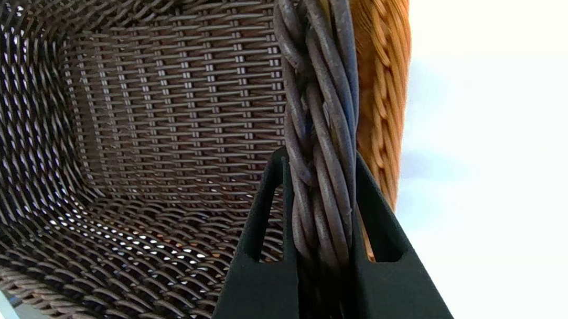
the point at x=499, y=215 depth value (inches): 11.8
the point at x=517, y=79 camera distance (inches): 10.8
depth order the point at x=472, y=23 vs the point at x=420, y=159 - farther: point at x=420, y=159
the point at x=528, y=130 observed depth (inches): 10.9
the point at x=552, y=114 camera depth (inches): 10.5
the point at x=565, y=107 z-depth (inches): 10.3
